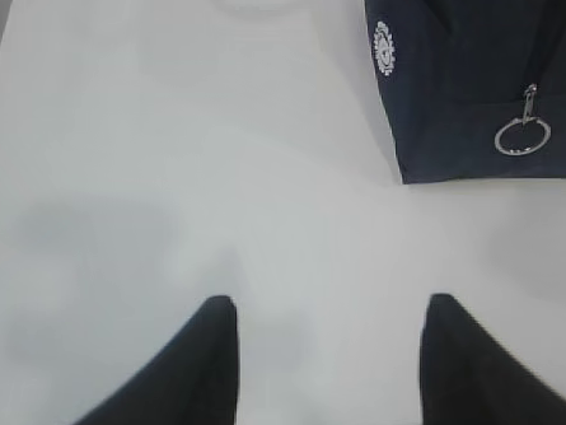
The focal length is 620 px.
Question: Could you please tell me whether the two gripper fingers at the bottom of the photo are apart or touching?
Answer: The two gripper fingers are apart, with a gap between them.

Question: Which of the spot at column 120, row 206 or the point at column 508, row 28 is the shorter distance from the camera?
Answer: point at column 508, row 28

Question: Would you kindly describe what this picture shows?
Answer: A pale, slightly reflective surface is seen from above, with a dark navy fabric item bearing a white emblem and a metal ring at the top right, and two dark gripper fingers at the bottom.

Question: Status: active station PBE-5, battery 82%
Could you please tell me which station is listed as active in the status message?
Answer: The active station is PBE-5.

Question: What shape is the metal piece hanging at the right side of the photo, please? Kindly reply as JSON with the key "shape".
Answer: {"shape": "ring"}

